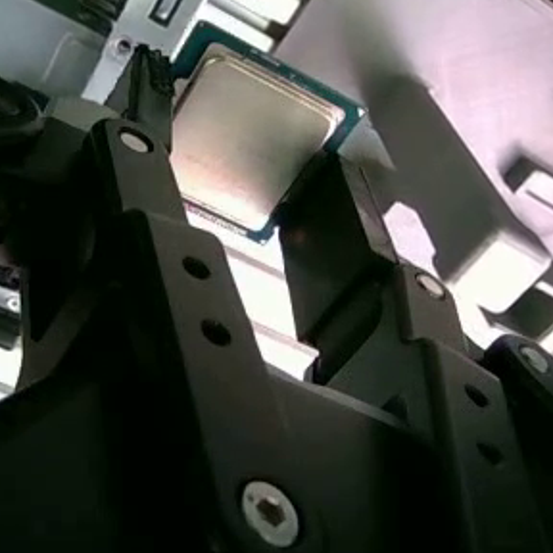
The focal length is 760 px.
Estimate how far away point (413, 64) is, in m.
0.367
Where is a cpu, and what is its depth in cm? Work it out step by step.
Pixel: (258, 120)
Edges: (205, 210), (282, 64)
Size in the image = sqrt((282 - 205)**2 + (210 - 64)**2) = 165 px
Actual size ~ 3.4 cm
Depth = focal length * actual size / size in the image = 760 * 3.4 / 165 = 15.7 cm
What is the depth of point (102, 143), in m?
0.111
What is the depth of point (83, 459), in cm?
6.9
